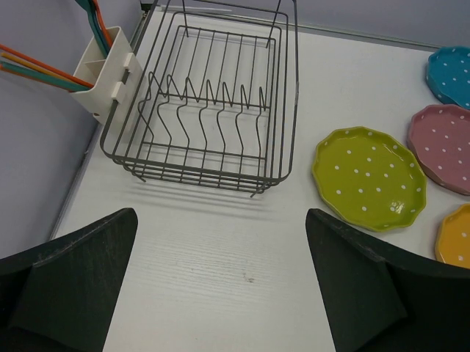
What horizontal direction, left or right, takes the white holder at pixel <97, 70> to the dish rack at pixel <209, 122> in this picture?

right

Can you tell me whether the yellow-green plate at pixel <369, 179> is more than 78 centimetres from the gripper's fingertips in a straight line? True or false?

false

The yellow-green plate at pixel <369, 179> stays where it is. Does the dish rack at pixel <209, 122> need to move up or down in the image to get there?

down

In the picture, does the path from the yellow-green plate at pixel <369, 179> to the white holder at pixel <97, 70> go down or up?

up

